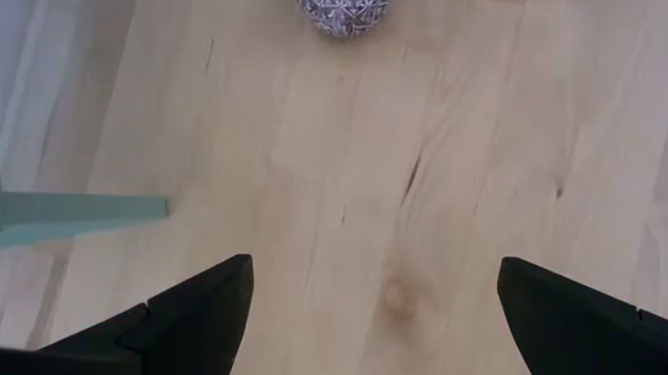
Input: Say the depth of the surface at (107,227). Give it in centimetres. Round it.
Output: around 31 cm
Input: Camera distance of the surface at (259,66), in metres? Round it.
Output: around 0.30 m
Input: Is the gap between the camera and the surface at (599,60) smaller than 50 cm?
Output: yes
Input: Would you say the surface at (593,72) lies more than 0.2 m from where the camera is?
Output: yes
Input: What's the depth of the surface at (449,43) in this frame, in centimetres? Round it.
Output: around 27 cm
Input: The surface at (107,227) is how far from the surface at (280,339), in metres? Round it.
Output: around 0.16 m
